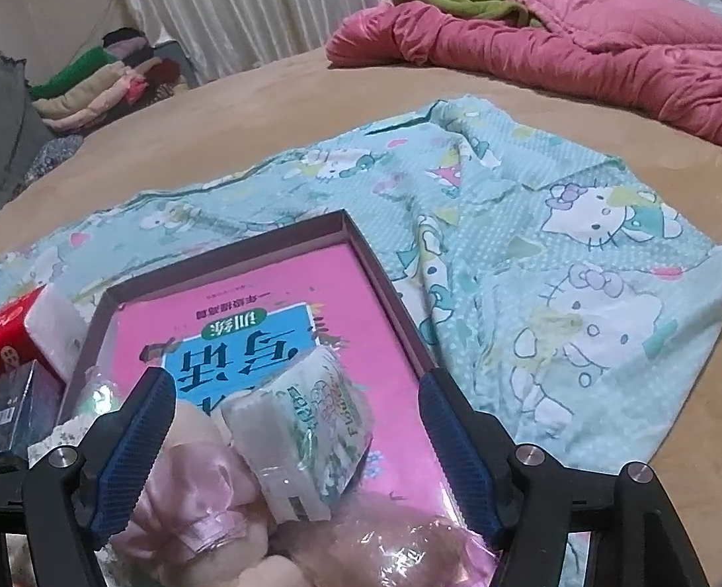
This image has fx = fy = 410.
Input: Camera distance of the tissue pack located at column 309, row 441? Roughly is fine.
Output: Somewhere near 0.14 m.
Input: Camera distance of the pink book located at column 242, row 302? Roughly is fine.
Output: Somewhere near 0.31 m.
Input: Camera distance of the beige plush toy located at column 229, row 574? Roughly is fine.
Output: Somewhere near 0.11 m.
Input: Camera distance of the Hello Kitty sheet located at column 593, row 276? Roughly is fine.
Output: Somewhere near 0.25 m.
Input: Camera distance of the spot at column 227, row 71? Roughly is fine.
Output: Somewhere near 2.37 m.
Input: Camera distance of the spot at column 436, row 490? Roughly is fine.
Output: Somewhere near 0.17 m.
